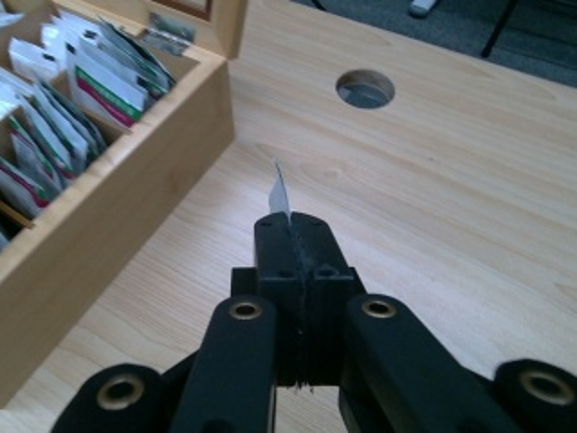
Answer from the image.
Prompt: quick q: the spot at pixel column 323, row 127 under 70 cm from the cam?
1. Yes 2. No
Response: 1

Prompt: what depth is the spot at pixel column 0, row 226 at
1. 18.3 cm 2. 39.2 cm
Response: 1

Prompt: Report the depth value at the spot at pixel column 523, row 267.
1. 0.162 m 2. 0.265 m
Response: 2

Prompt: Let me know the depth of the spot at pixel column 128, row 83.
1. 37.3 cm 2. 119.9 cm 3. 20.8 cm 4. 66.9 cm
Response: 3

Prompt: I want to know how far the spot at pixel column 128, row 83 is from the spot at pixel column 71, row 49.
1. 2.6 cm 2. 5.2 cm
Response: 2

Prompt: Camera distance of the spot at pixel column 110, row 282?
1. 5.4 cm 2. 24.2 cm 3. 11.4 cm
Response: 2

